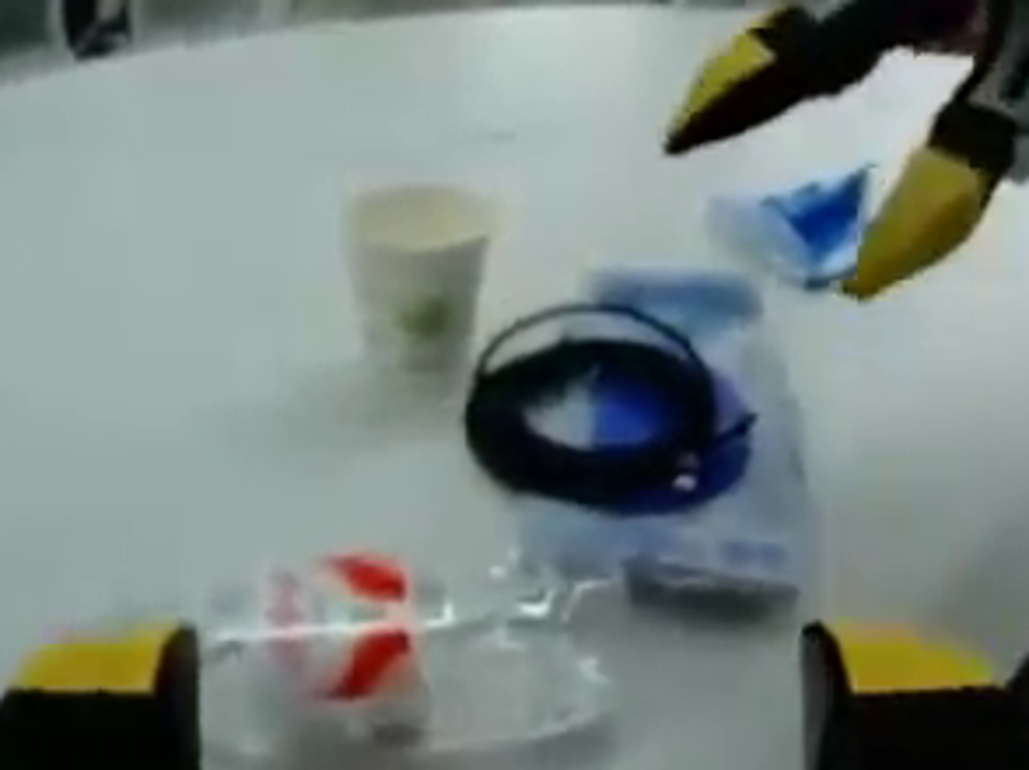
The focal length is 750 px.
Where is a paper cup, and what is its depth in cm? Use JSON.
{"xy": [418, 267], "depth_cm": 32.0}
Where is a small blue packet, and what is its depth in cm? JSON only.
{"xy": [810, 222], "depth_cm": 49.9}
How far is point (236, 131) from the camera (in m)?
0.665
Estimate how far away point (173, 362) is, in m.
0.367
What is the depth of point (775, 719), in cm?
21.5
